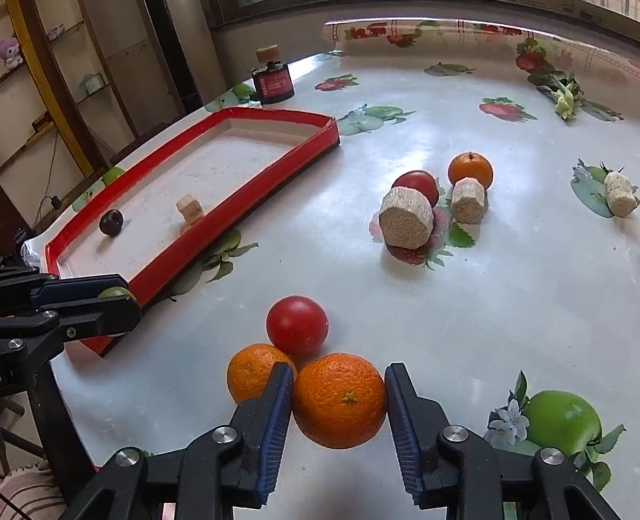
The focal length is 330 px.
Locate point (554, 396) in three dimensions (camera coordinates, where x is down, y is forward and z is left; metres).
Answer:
(0.068, 0.127, -0.119)

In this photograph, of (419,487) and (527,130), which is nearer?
(419,487)

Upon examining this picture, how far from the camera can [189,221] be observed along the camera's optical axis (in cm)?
27.7

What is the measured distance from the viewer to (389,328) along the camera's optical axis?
0.178m

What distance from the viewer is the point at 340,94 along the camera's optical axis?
0.446 m

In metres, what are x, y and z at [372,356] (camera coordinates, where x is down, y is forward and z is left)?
(0.051, 0.168, -0.028)

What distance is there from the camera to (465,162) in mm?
226

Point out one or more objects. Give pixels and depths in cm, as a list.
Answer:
- counter (517,293): 17.4 cm
- orange (340,401): 10.1 cm

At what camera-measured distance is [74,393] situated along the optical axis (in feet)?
0.608

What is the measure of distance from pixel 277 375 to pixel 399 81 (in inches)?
19.37

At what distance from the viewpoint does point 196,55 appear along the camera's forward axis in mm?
1638

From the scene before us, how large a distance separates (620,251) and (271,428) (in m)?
0.262

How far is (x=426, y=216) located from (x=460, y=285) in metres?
0.047

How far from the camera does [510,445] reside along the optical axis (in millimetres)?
119

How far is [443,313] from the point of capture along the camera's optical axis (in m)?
0.177

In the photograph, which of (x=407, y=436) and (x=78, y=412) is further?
(x=78, y=412)

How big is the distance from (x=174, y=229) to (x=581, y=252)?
33.5 cm
